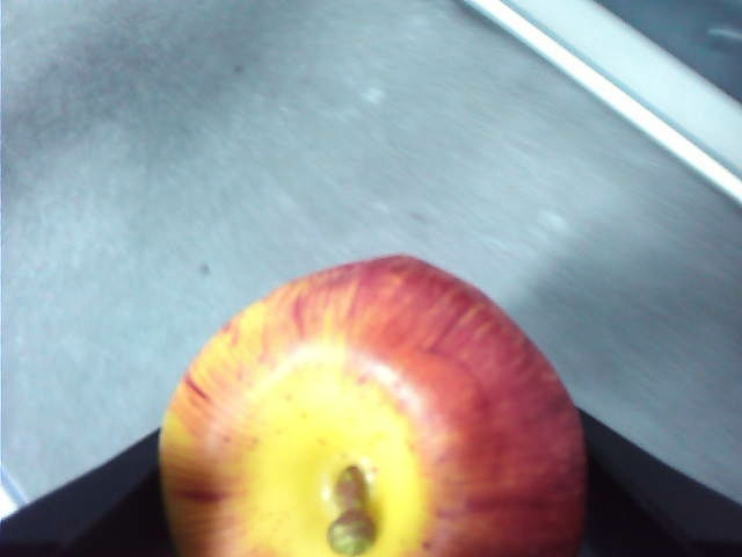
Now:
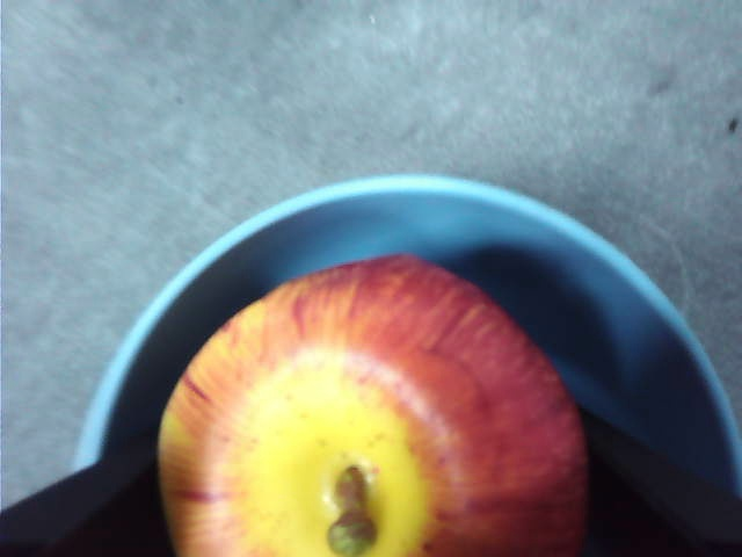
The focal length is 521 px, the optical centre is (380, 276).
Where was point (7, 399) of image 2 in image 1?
out of view
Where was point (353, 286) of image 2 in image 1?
moved
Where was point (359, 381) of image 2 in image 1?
moved
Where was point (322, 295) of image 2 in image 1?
moved
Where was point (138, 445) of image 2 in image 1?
on the gripper
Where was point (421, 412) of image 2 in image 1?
moved
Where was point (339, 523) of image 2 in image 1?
moved
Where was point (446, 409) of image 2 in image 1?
moved
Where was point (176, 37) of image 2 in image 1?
hidden
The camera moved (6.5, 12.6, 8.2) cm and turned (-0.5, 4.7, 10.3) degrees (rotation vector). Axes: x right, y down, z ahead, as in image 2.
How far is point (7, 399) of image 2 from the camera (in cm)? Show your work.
Same point in image 1: out of view, so can't triangulate
Estimated depth ~ 16.4 cm
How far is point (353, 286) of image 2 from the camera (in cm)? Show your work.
Same point in image 1: it moved, so can't triangulate
Estimated depth ~ 8.2 cm
